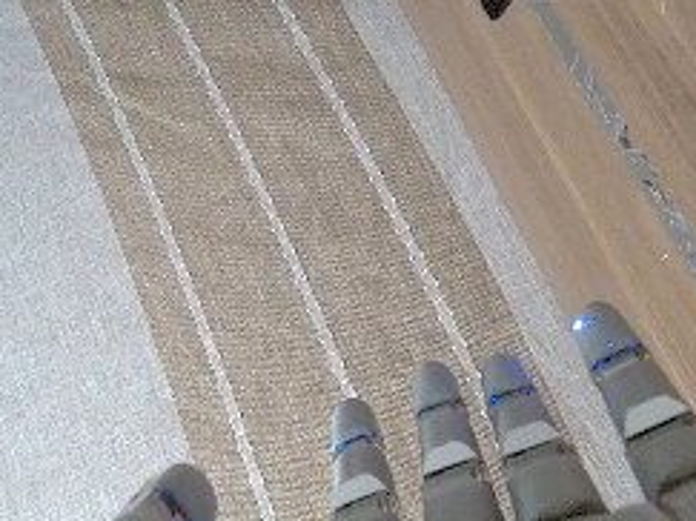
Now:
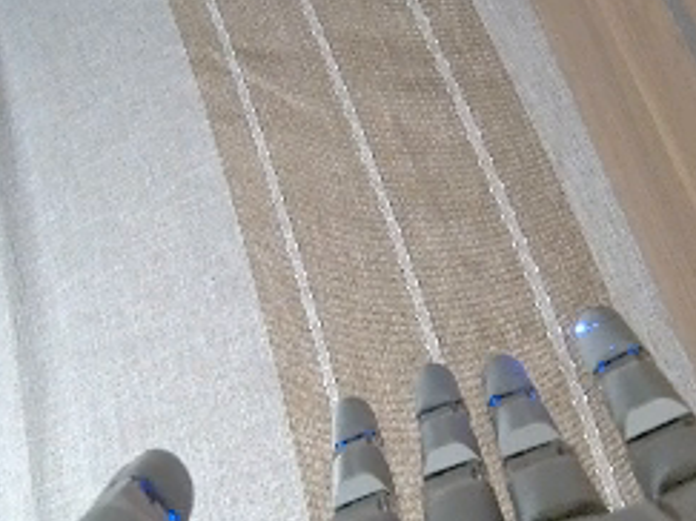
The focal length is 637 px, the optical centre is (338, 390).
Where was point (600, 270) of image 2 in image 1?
[496, 278]
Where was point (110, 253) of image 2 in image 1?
out of view
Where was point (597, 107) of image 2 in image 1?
[479, 117]
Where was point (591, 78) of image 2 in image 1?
[470, 89]
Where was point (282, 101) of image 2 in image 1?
[162, 126]
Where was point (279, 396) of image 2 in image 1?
[181, 437]
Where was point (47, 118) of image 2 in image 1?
out of view
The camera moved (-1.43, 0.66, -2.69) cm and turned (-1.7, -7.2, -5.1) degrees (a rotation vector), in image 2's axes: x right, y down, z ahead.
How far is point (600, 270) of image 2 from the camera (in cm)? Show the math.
Match in image 1: (496, 278)
Lens distortion: small, but non-square pixels can throw off triangulation
Depth: about 58.0 cm
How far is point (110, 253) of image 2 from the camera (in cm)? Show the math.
Match in image 1: out of view, so can't triangulate
Depth: about 79.0 cm
